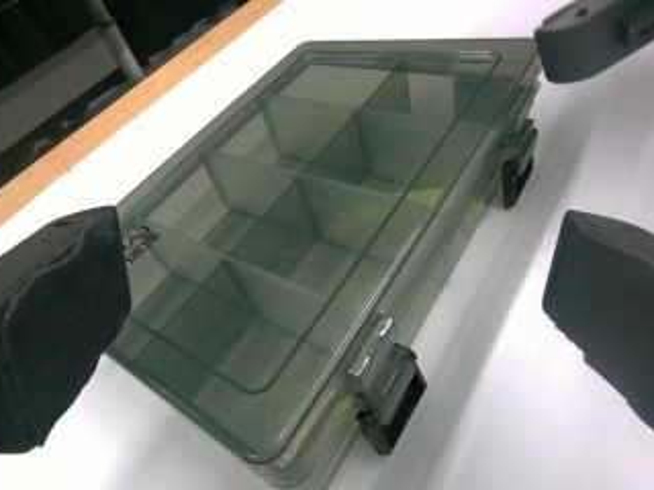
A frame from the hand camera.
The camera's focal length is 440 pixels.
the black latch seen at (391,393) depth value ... 132 millimetres
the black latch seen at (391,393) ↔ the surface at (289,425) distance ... 39 millimetres
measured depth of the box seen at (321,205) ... 189 millimetres
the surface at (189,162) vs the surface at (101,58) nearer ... the surface at (189,162)
